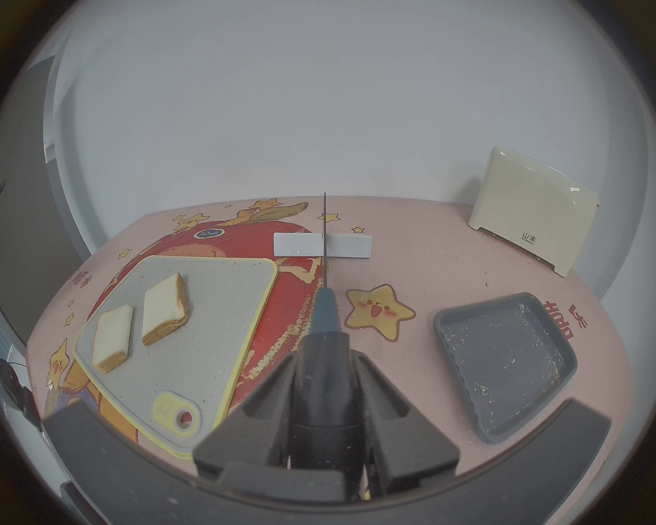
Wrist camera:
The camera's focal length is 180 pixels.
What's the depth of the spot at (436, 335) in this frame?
Roughly 4.5 inches.
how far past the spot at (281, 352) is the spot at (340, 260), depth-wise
Roughly 3.4 inches.
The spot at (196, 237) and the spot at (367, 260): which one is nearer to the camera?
The spot at (367, 260).
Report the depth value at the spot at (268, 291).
Roughly 6.5 inches.
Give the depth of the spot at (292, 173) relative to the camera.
Roughly 15.0 inches.
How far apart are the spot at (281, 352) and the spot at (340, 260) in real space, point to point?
Roughly 4.8 inches.
